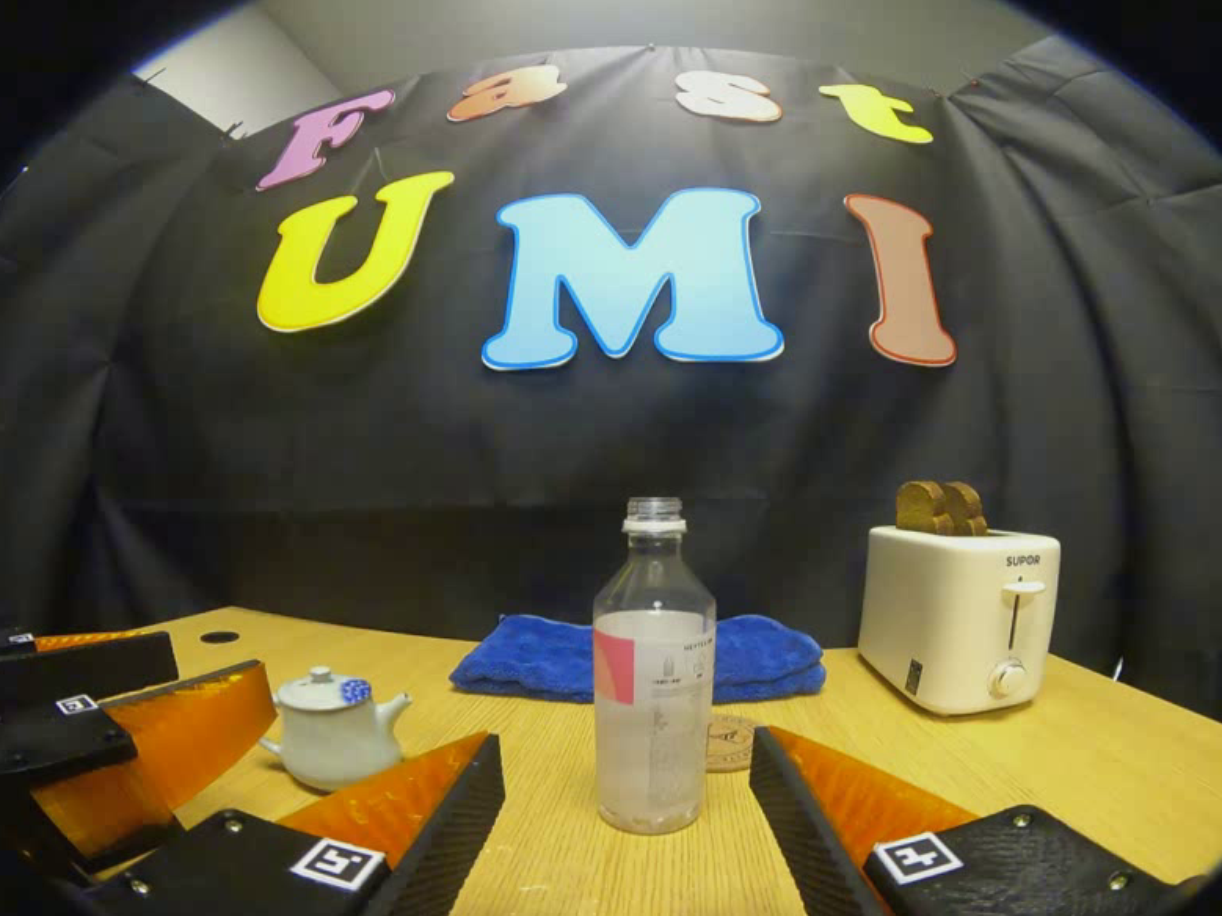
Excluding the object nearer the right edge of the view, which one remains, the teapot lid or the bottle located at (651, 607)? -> the teapot lid
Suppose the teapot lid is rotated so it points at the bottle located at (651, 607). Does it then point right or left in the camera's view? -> right
